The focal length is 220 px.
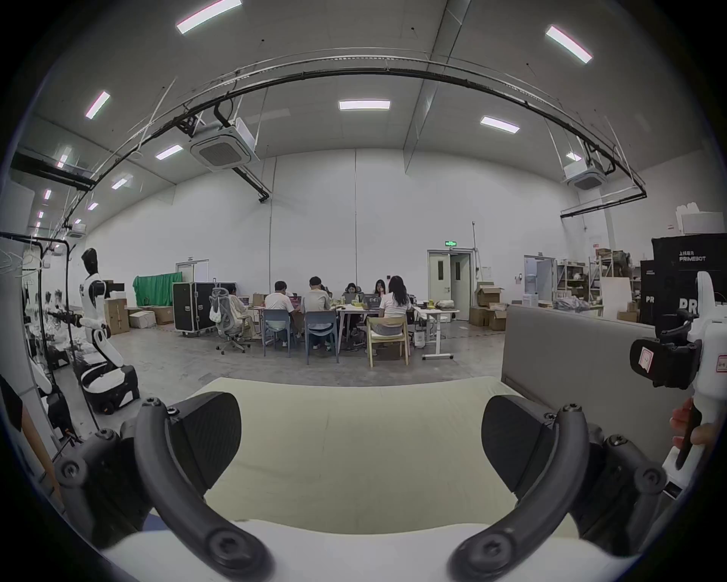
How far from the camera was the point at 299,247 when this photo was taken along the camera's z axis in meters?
5.989

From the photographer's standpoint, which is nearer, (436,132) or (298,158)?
(436,132)

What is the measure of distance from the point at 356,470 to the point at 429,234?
6250 mm

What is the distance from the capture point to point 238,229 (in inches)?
233.77

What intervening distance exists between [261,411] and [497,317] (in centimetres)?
533.8

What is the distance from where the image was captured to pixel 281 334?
3632mm

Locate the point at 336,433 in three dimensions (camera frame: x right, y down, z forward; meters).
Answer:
(-0.121, 0.628, 0.819)

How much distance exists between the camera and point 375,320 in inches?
115.53

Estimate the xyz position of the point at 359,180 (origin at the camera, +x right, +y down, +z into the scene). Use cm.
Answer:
(-12.5, -335.8, 594.3)

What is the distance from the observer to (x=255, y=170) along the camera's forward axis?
585.9 cm

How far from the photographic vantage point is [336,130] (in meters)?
4.917

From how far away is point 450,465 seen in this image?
573mm

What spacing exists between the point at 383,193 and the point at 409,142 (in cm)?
172.5

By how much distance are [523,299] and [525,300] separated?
0.150 feet

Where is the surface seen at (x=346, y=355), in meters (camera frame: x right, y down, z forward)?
(-0.291, 1.069, 3.492)

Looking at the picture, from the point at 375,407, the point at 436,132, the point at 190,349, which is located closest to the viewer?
the point at 375,407

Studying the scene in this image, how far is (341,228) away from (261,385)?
532.3 cm

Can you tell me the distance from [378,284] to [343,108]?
14.471ft

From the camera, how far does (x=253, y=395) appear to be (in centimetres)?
110.9

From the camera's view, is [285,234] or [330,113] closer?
[330,113]

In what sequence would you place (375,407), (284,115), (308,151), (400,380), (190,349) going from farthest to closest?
(308,151), (284,115), (190,349), (400,380), (375,407)

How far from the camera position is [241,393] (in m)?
1.104
